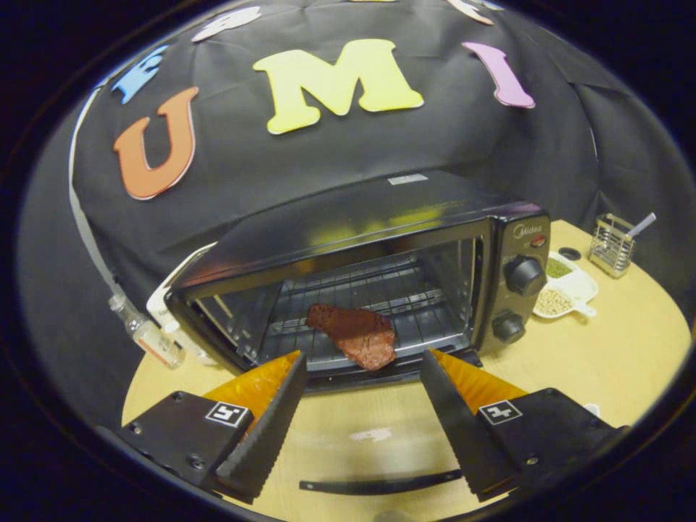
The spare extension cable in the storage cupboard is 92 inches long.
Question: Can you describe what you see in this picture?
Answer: A piece of brown meat sits in an open black toaster oven on a light wooden table, with your gripper's fingers in front and colourful letters on a dark backdrop behind.

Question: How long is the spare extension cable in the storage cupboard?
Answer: 92 inches

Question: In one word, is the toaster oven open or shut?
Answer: Open

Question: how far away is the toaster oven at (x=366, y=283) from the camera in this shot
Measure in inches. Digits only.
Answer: 13.7

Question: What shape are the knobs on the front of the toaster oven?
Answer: Round

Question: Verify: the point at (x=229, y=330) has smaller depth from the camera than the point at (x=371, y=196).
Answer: yes

